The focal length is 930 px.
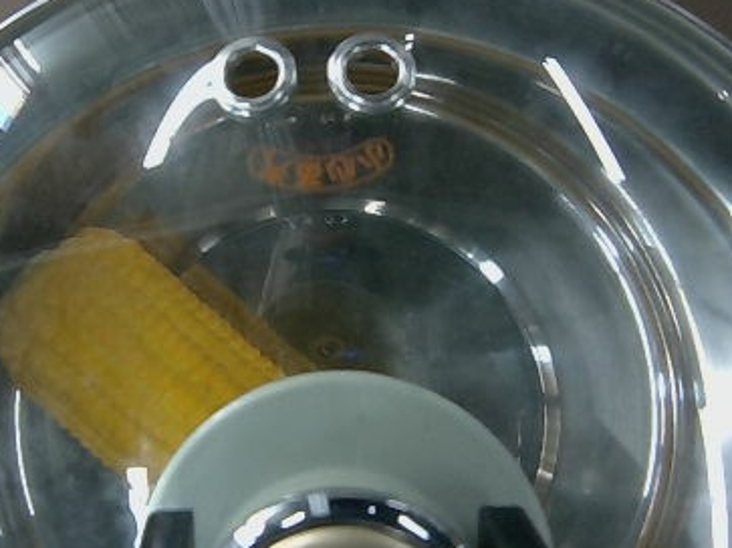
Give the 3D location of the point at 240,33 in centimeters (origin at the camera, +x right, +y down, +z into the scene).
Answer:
(-2.9, -5.6, 21.2)

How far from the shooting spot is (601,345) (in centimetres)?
27.0

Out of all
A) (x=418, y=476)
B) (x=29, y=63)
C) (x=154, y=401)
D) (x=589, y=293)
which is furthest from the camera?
(x=589, y=293)

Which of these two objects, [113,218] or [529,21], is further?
[113,218]

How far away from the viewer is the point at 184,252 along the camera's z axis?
25.7 cm

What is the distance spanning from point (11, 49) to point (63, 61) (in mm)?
13

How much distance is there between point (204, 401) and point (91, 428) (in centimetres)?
3.2

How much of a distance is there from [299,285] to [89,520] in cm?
8.8

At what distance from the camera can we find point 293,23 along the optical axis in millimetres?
212

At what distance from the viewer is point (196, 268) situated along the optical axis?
0.255 meters

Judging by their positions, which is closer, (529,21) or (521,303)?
(529,21)

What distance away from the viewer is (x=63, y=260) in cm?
23.1

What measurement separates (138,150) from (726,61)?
136 mm

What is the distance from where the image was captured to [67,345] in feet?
0.763

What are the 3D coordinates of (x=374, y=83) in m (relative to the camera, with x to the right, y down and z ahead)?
(0.002, -0.048, 0.233)

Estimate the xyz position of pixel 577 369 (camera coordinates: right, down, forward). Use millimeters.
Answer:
(60, 27, 276)

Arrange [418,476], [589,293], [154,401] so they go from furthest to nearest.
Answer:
[589,293] → [154,401] → [418,476]

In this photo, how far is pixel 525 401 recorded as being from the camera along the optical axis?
284 mm

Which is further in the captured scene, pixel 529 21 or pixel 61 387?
pixel 61 387

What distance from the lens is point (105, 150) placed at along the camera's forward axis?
225 millimetres

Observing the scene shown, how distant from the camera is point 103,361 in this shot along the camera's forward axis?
0.759 ft

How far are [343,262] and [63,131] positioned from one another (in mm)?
95

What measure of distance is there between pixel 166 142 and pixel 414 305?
0.091m
